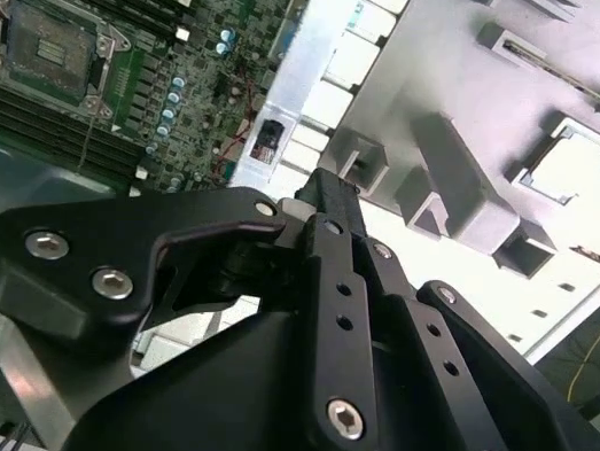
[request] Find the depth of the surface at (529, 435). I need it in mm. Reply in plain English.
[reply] From the viewpoint of this photo, the surface at (529, 435) is 89 mm away.
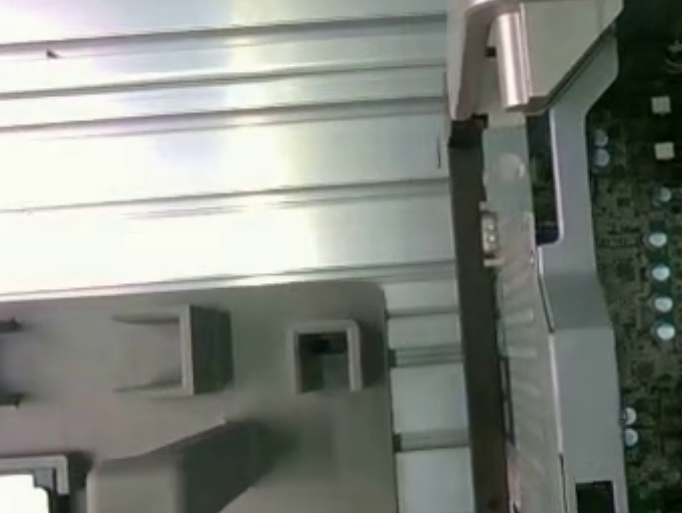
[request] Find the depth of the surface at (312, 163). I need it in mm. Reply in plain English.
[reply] From the viewpoint of this photo, the surface at (312, 163) is 386 mm away.
